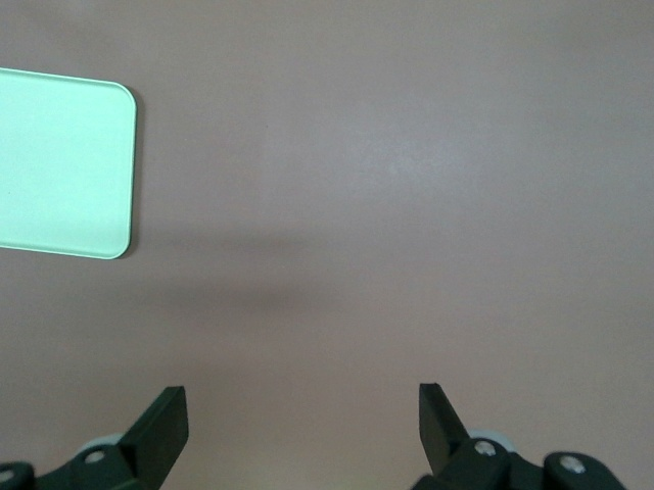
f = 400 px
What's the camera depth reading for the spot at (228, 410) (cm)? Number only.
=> 65.6
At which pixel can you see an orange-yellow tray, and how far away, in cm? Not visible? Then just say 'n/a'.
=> n/a
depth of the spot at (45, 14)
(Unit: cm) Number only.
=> 57.1
